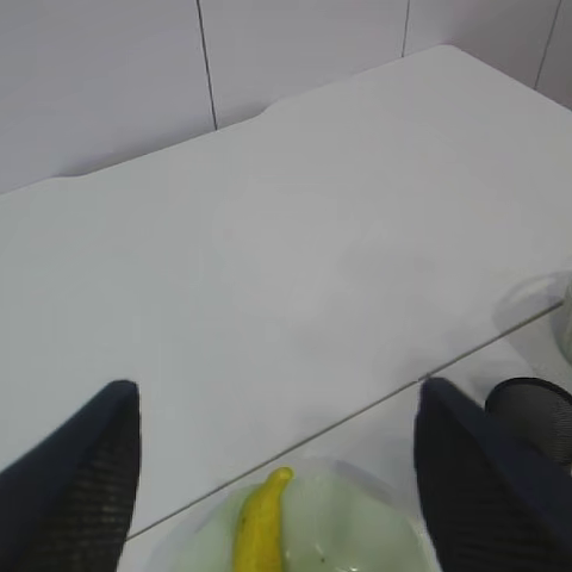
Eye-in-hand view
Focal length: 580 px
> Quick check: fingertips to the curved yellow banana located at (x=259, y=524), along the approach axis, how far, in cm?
26.9 cm
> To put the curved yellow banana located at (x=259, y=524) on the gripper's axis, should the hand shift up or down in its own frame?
down
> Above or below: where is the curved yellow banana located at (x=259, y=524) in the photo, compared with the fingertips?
below
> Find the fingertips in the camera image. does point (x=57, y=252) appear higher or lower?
higher
